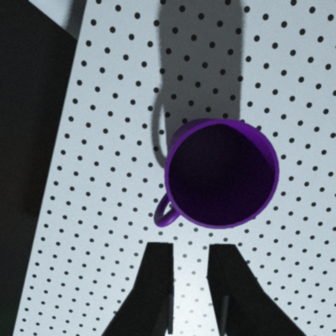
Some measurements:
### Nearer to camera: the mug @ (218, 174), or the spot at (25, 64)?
the mug @ (218, 174)

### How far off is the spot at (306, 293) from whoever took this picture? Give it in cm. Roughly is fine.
30 centimetres

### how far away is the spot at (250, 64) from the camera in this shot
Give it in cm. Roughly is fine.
23 centimetres

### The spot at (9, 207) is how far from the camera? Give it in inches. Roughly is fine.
47 inches

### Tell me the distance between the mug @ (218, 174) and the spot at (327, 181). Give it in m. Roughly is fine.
0.14 metres

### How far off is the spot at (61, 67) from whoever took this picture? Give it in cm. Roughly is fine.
102 centimetres

